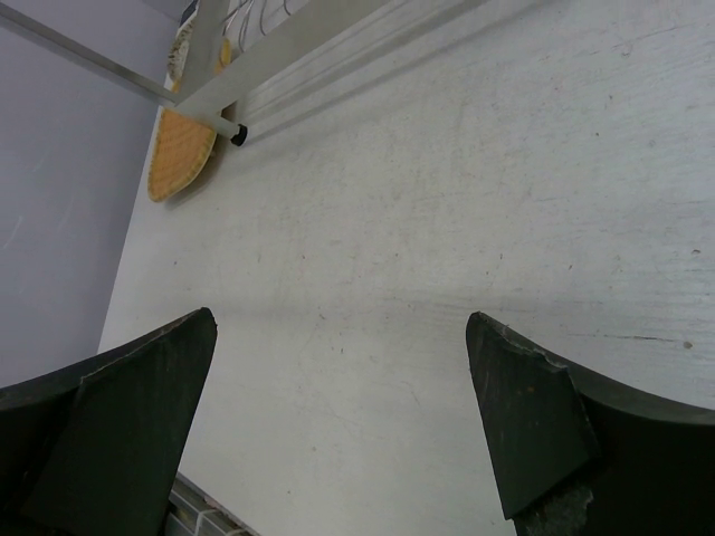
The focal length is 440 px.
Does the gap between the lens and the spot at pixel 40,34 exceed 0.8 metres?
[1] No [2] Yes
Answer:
[1] No
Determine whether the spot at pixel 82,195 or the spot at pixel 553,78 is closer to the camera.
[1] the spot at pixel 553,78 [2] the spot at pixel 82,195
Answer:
[1] the spot at pixel 553,78
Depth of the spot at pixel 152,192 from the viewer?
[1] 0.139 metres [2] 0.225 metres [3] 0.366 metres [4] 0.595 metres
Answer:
[4] 0.595 metres
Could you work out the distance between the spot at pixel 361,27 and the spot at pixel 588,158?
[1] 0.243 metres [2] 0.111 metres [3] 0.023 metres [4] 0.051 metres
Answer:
[1] 0.243 metres
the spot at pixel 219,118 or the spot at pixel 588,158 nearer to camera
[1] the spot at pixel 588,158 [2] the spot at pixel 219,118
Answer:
[1] the spot at pixel 588,158
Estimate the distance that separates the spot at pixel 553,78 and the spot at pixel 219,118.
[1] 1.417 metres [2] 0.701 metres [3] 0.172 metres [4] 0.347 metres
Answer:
[4] 0.347 metres
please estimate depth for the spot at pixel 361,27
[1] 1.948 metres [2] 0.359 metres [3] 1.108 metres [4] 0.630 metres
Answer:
[2] 0.359 metres
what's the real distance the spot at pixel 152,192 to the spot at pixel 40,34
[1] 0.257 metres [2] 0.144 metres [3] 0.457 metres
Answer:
[1] 0.257 metres
